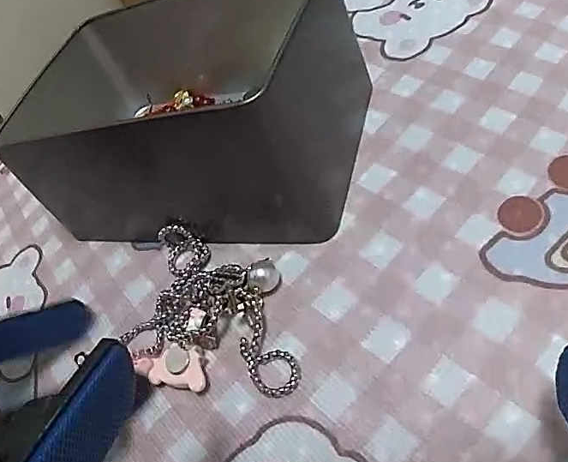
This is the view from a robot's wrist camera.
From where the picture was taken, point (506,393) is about 0.136 metres away.
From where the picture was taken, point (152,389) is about 0.183 metres away.
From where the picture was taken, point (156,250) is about 0.227 metres away.
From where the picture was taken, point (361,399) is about 0.152 metres away.
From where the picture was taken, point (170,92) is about 0.283 metres away.
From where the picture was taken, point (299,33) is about 0.164 metres away.
